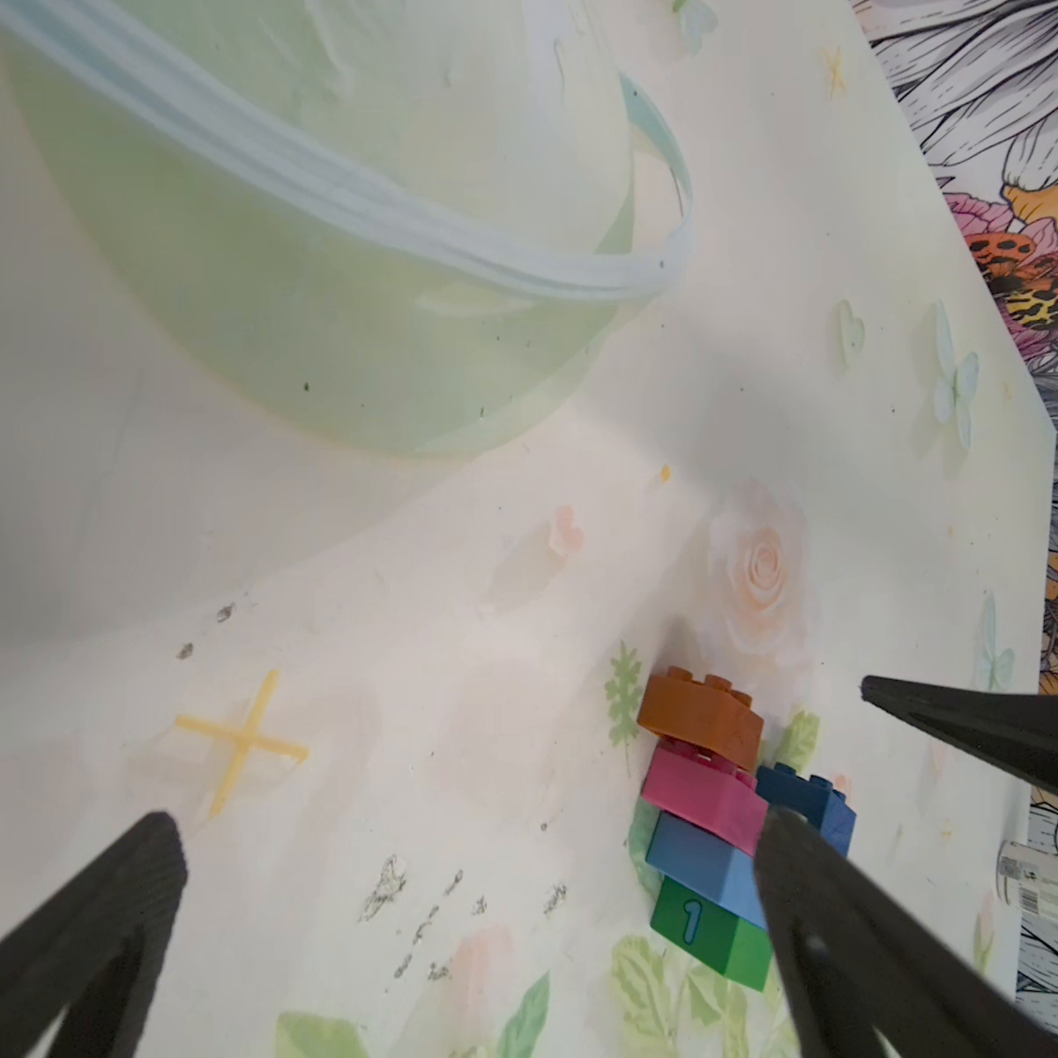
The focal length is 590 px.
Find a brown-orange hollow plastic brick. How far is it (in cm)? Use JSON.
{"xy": [696, 711], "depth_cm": 21.5}
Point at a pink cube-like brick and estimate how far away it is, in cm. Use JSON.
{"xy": [696, 791], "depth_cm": 21.8}
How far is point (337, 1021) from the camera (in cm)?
15.5
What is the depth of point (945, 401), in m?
0.45
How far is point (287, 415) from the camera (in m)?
0.15
